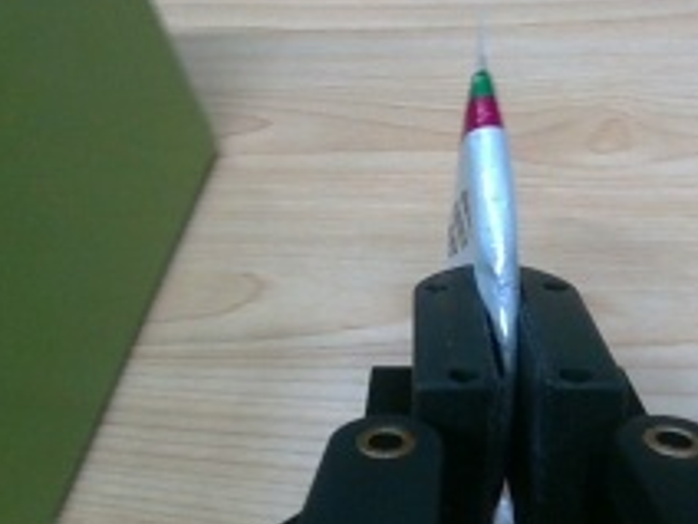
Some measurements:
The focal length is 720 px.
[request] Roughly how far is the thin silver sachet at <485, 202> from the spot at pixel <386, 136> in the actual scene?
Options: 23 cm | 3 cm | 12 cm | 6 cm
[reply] 12 cm
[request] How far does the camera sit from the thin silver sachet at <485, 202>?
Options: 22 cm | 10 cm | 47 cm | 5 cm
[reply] 10 cm
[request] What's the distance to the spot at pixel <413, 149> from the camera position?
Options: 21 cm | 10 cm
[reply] 21 cm
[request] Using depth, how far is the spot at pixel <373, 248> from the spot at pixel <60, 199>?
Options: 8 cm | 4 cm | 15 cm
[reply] 8 cm
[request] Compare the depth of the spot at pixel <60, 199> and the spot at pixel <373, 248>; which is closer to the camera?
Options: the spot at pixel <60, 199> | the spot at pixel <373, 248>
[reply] the spot at pixel <60, 199>
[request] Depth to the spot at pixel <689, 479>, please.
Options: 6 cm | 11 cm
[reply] 6 cm
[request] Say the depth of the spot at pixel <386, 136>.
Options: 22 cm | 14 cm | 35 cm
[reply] 22 cm
